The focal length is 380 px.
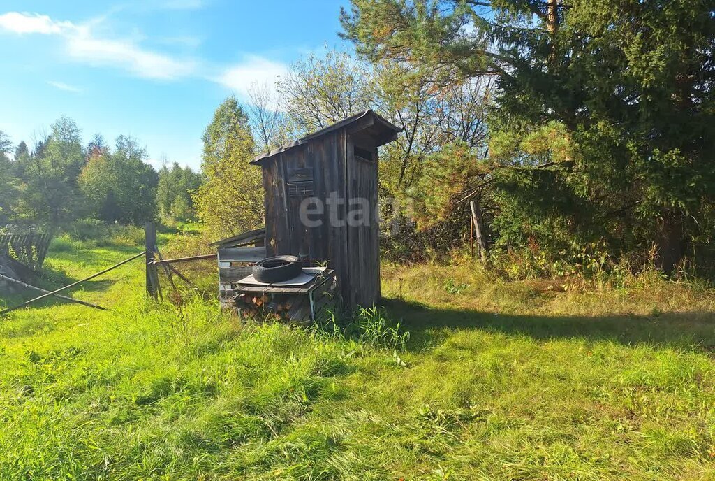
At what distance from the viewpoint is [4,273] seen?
332 inches

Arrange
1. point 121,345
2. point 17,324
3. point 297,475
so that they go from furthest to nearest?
1. point 17,324
2. point 121,345
3. point 297,475

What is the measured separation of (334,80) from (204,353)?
1082 centimetres

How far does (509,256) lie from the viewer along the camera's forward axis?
29.3ft

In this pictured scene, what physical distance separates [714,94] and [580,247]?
10.3 feet

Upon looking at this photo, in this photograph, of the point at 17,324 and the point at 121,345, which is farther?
the point at 17,324

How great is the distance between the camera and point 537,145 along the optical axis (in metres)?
6.87

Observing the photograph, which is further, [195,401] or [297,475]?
[195,401]

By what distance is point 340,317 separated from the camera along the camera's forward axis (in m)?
5.45

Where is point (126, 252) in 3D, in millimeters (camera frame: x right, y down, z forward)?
(-10505, 523, 17078)

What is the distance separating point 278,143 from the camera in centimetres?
1470

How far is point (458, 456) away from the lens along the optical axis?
2.64m

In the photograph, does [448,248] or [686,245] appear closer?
[686,245]

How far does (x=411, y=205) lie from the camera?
916cm

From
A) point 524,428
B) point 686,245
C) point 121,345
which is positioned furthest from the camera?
point 686,245

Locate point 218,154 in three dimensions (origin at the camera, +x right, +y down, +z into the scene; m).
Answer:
(-5.23, -3.23, 14.21)

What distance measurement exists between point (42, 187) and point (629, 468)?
104 ft

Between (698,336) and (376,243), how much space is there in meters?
4.75

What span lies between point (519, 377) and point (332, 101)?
1128 cm

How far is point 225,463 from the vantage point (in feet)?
8.36

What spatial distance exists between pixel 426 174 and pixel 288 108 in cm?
747

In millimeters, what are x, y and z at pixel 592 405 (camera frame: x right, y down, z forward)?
(2081, 1456, 3332)

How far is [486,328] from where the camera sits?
5.53 meters
